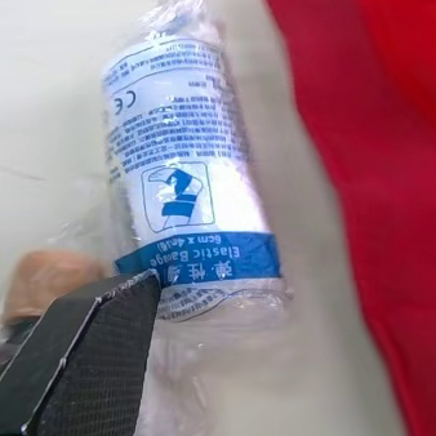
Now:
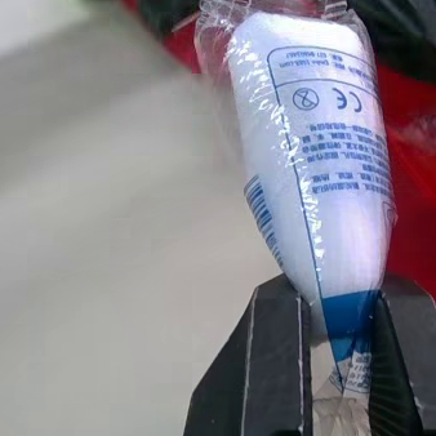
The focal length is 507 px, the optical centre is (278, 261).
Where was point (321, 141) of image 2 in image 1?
moved
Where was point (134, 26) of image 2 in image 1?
out of view
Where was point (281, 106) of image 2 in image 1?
moved
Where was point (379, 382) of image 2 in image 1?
on the gripper
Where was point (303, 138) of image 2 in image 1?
moved
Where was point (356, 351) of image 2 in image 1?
moved
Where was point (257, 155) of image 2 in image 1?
moved
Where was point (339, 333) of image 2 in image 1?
moved
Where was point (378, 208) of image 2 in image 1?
moved
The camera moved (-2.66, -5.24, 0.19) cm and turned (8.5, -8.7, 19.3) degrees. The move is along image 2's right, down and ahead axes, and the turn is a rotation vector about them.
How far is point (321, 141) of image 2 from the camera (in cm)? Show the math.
Same point in image 1: it moved, so can't triangulate
Depth ≈ 9.2 cm
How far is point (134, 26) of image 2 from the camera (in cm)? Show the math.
Same point in image 1: out of view, so can't triangulate
Depth ≈ 24.5 cm
